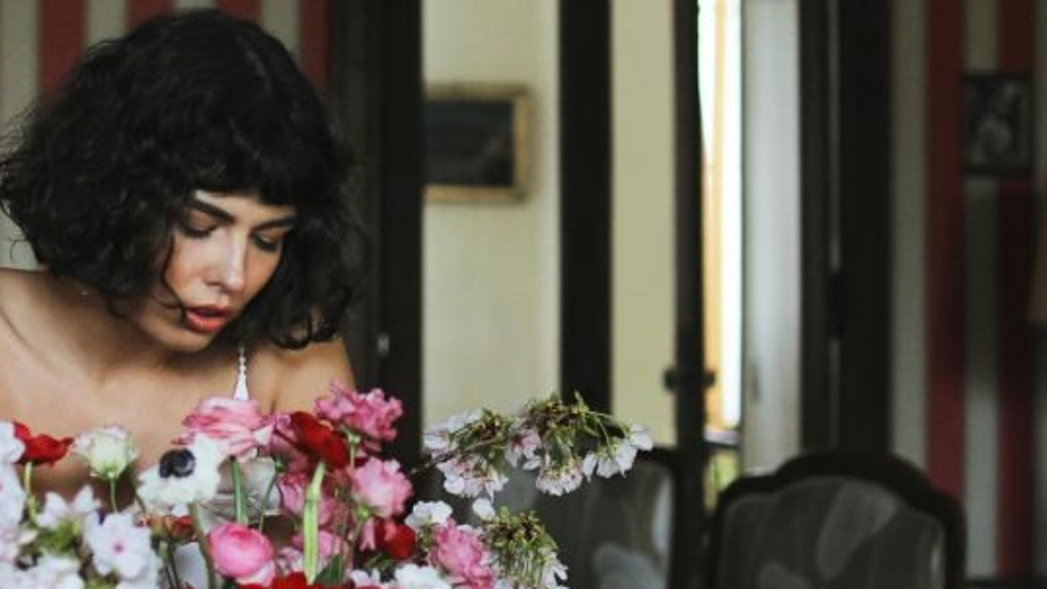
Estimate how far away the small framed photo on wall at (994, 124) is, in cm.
515.2
